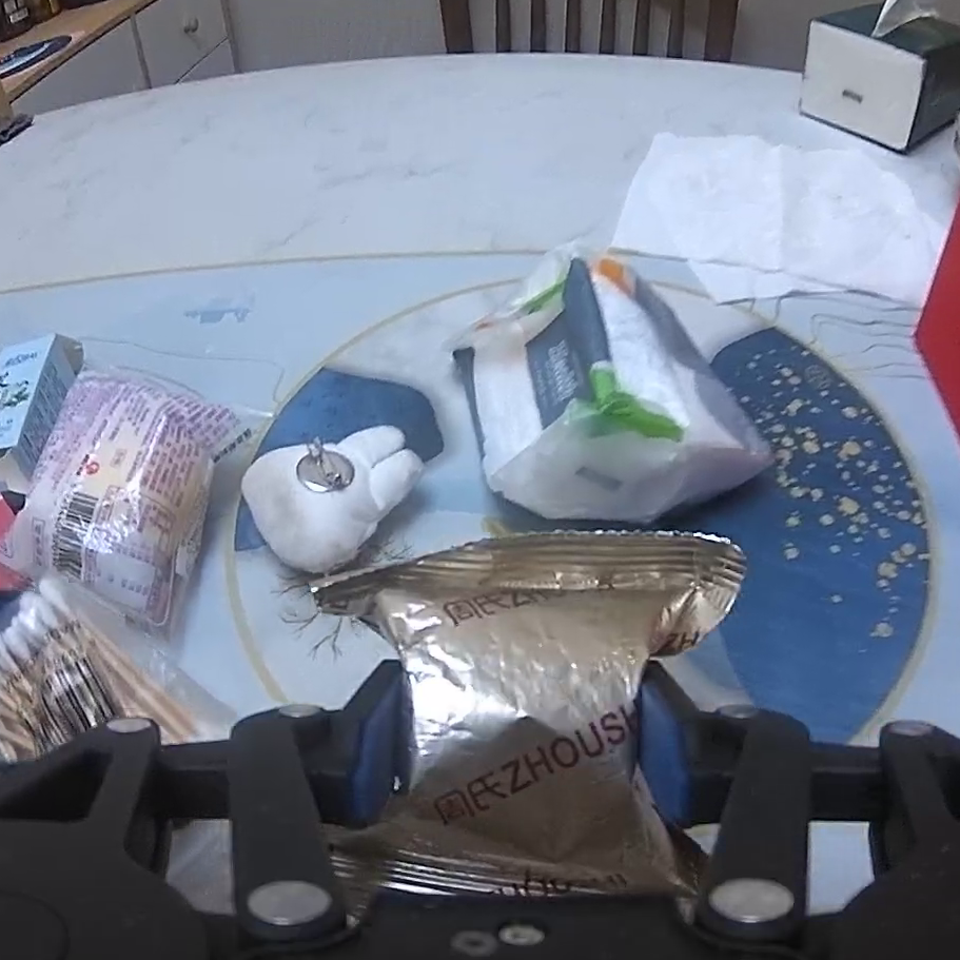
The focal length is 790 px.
Input: If you're looking at the white plush charm in the image and want to look at the silver packet at column 526, row 641 next, which way do you shift your gaze, right or left?
A: right
B: left
Output: A
Input: Suppose a camera move to centre the tissue box at column 895, row 90 is too large. Which side of centre will the tissue box at column 895, row 90 end up on, left or right?
A: right
B: left
Output: B
Input: Would 'it's to the left of the silver packet at column 526, row 641' be a correct hint for locating the white plush charm in this photo?
A: no
B: yes
Output: B
Input: Would tapping the tissue box at column 895, row 90 from the left move it closer to the middle of the image?
A: no
B: yes
Output: A
Input: To make 'the white plush charm is ___ the camera than the silver packet at column 526, row 641' true, which would you put in the blank, closer to or farther from?
A: closer to
B: farther from
Output: B
Input: With fake shallow focus locked on the nearest part of the scene, which of the white plush charm or the silver packet at column 526, row 641 would look crisper?
A: the silver packet
B: the white plush charm
Output: A
